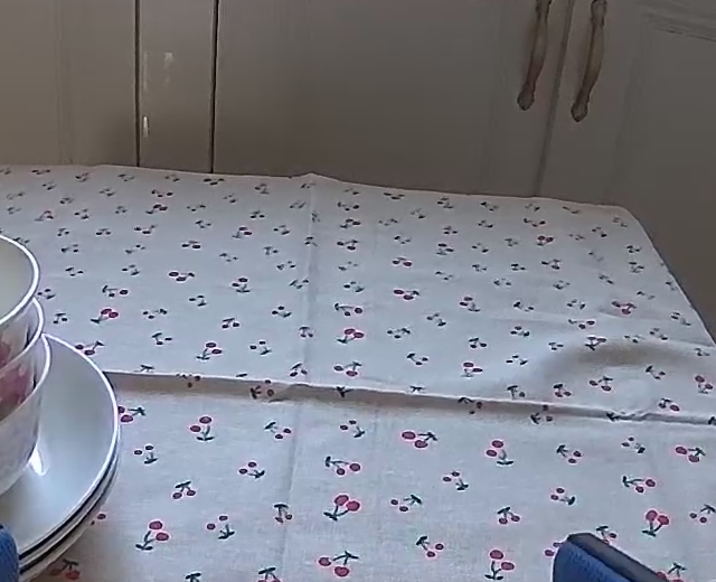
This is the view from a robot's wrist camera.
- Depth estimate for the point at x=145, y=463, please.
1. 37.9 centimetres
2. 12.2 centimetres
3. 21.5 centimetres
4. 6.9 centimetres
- 1
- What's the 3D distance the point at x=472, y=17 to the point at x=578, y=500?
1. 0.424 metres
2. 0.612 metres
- 2
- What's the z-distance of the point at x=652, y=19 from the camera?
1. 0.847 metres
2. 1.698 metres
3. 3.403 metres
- 1
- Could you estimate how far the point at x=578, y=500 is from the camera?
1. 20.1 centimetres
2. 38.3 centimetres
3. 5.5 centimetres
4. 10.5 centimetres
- 2
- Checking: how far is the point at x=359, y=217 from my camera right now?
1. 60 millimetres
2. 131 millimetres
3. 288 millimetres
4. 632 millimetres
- 4
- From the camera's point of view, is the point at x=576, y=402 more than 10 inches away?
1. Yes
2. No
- 1
